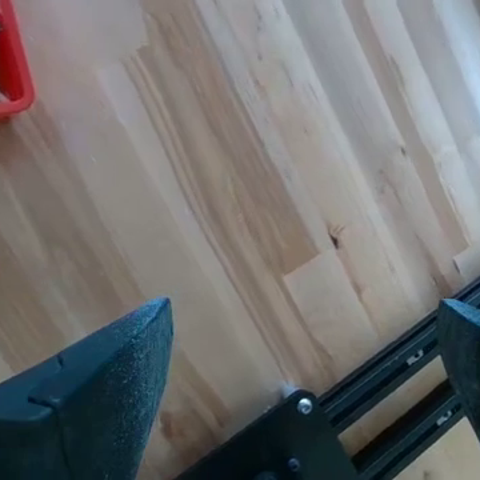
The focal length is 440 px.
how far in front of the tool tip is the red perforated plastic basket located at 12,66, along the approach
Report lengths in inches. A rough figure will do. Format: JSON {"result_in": 5}
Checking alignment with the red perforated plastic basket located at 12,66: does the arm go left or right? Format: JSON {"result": "left"}
